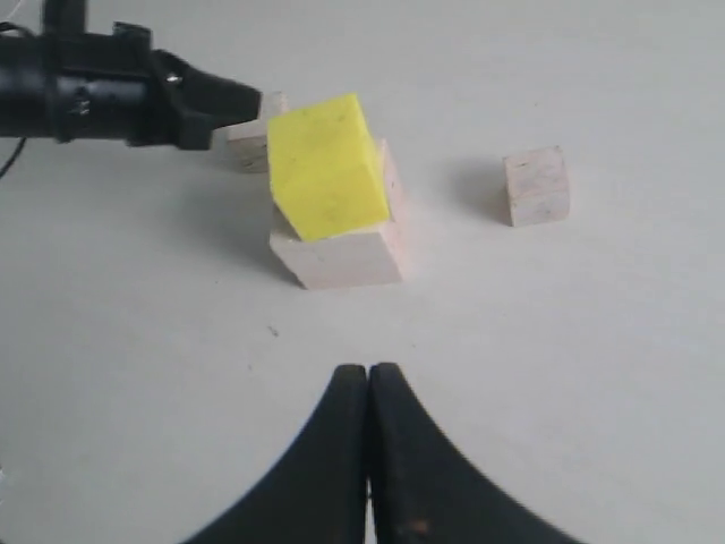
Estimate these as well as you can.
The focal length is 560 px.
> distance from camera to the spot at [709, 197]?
16 inches
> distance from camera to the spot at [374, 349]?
16 inches
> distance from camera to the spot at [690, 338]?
14 inches
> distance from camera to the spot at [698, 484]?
13 inches
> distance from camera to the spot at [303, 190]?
13 inches
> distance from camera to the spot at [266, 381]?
17 inches
